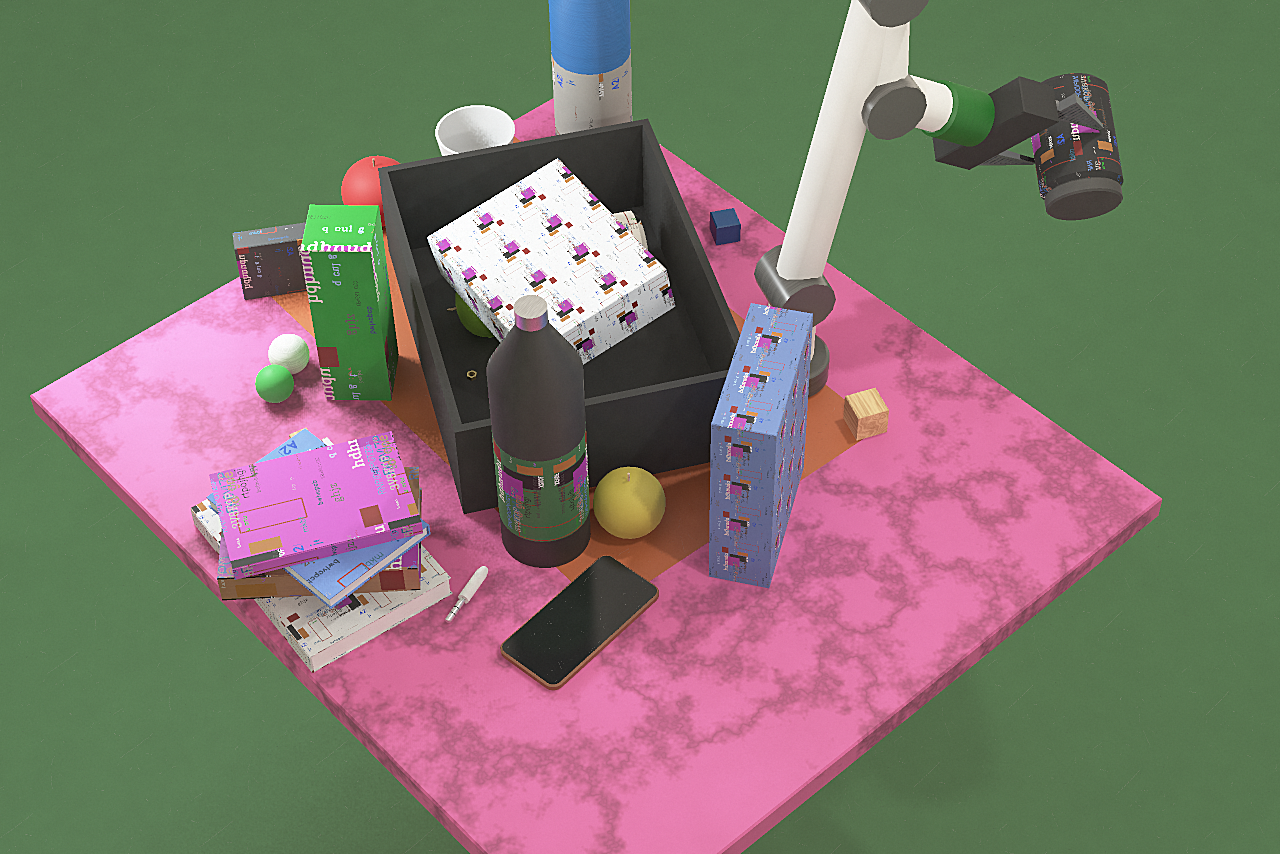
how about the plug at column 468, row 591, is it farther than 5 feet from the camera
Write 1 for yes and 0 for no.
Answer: 1
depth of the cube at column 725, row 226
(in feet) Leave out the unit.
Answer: 8.0
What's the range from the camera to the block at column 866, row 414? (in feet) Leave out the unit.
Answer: 7.3
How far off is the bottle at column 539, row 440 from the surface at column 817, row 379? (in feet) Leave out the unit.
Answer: 1.3
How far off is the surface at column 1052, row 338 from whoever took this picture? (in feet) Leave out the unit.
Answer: 11.5
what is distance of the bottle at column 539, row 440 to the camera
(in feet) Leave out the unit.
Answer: 6.6
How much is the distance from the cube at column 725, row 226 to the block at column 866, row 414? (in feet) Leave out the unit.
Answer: 1.1
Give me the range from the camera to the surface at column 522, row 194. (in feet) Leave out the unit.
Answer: 7.5
